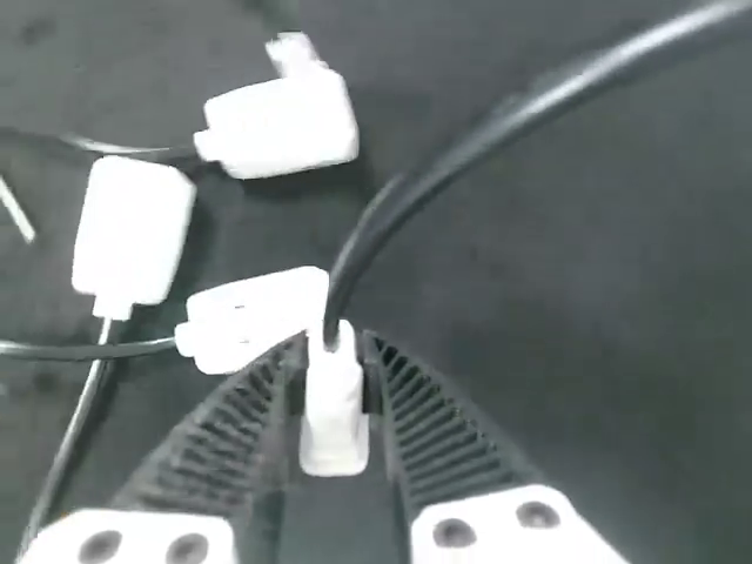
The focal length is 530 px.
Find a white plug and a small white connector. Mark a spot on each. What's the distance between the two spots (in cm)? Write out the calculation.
White plug: at (136, 202), depth: about 19.1 cm
Small white connector: at (335, 422), depth: about 11.9 cm
Gap across the image: about 9.9 cm
Depth gap = 19.1 - 11.9 = 7.2 cm
Straight-line distance = sqrt(gap across the image^2 + depth gap^2) = sqrt(9.9^2 + 7.2^2) = 12.2 cm
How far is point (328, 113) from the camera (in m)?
0.20
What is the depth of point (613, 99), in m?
0.23
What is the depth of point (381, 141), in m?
0.22
